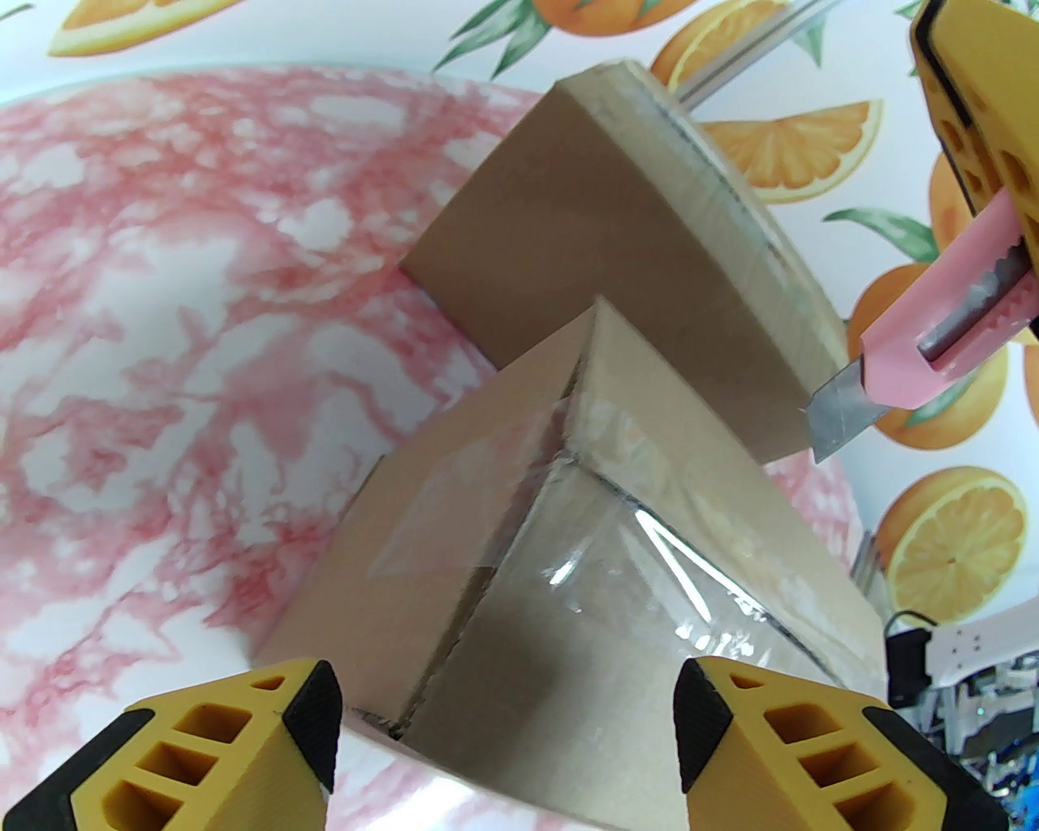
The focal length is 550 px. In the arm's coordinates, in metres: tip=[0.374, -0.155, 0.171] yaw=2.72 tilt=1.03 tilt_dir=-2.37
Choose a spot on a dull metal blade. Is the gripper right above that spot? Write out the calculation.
Dull metal blade: at (842, 411)
Spot straight below the gripper: (449, 669)
Error right in the image ≈ 0.062 m
Error up in the image ≈ 0.047 m
Image right, in the arm's axes = (cos(yaw), sin(yaw)) = (cos(2.72), sin(2.72)) = (-0.912, 0.409)
Image up, in the arm's axes = (-sin(yaw), cos(yaw)) = (-0.409, -0.912)
Move = error right * image right + error up * image up = 0.062 * (-0.912, 0.409) + 0.047 * (-0.409, -0.912) = (-0.076, -0.018) m
Target = tip + move = (0.374, -0.155) + (-0.076, -0.018) = (0.298, -0.173) m
Length of the move = sqrt((-0.076)^2 + (-0.018)^2) = 0.078 m
Lined up (within 0.02 m)? 0.078 >= 0.02, so no
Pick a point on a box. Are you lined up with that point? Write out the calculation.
Box: at (607, 195)
Spot straight below the gripper: (449, 669)
Error right in the image ≈ 0.082 m
Error up in the image ≈ 0.194 m
Image right, in the arm's axes = (cos(yaw), sin(yaw)) = (cos(2.72), sin(2.72)) = (-0.912, 0.409)
Image up, in the arm's axes = (-sin(yaw), cos(yaw)) = (-0.409, -0.912)
Move = error right * image right + error up * image up = 0.082 * (-0.912, 0.409) + 0.194 * (-0.409, -0.912) = (-0.154, -0.143) m
Target = tip + move = (0.374, -0.155) + (-0.154, -0.143) = (0.220, -0.298) m
Length of the move = sqrt((-0.154)^2 + (-0.143)^2) = 0.210 m
Lined up (within 0.02 m)? 0.210 >= 0.02, so no
